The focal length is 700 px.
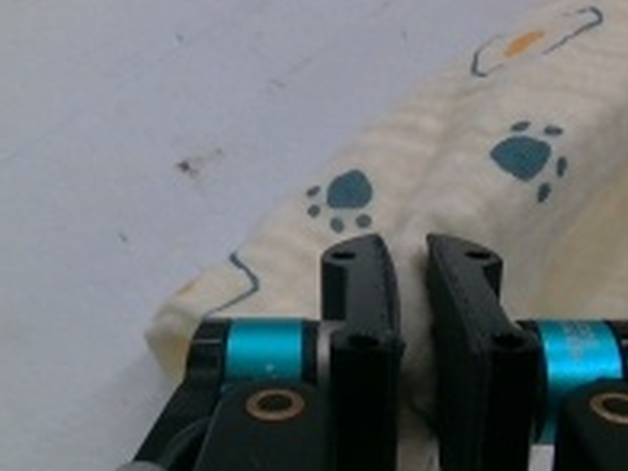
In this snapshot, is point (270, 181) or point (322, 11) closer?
point (270, 181)

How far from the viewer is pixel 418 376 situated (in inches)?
3.77

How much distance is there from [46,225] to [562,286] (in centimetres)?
12.5

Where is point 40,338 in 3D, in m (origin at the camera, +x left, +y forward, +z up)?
(0.060, 0.155, -0.023)

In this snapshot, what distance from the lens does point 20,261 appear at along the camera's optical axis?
0.553ft

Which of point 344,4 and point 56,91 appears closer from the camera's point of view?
point 56,91

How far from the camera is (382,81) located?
0.211 metres

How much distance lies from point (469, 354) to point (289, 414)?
0.023 m

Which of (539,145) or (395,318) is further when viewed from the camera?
(539,145)

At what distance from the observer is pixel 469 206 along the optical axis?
11.6cm

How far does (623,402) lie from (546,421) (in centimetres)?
1.0

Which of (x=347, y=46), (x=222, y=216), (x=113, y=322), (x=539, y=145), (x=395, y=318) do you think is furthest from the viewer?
(x=347, y=46)

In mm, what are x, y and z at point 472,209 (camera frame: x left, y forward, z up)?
(-27, 116, 4)

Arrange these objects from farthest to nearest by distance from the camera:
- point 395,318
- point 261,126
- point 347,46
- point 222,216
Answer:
1. point 347,46
2. point 261,126
3. point 222,216
4. point 395,318

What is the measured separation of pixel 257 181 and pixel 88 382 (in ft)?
0.221

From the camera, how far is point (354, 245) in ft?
0.341

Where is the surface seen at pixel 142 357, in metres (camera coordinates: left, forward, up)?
(0.037, 0.151, -0.026)

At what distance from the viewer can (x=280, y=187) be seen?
183mm

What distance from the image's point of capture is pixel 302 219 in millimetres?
147

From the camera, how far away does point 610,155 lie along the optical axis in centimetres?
14.6

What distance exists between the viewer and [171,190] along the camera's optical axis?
18.3 cm

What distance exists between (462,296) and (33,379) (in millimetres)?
102

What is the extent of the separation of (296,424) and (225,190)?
0.122 m
